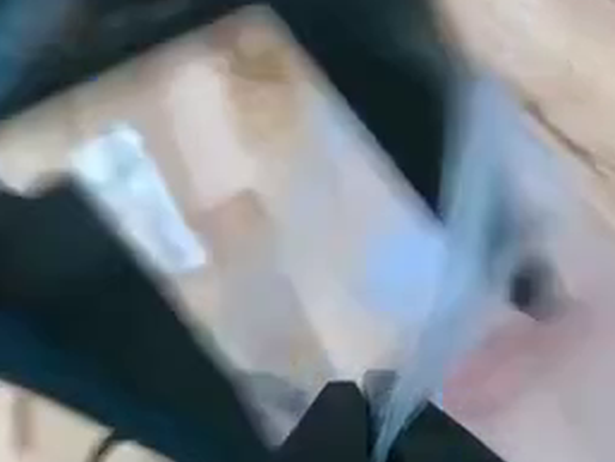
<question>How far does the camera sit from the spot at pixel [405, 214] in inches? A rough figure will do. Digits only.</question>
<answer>14</answer>
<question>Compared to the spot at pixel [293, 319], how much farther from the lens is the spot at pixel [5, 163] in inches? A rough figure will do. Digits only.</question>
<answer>7</answer>
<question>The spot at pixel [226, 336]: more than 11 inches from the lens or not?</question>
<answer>Yes.</answer>
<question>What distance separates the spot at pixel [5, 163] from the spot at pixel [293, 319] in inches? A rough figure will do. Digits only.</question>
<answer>11</answer>
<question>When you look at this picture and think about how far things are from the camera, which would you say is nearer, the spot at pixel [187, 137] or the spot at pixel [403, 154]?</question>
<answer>spot at pixel [403, 154]</answer>
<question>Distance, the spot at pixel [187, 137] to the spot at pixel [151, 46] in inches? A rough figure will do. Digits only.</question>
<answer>5</answer>
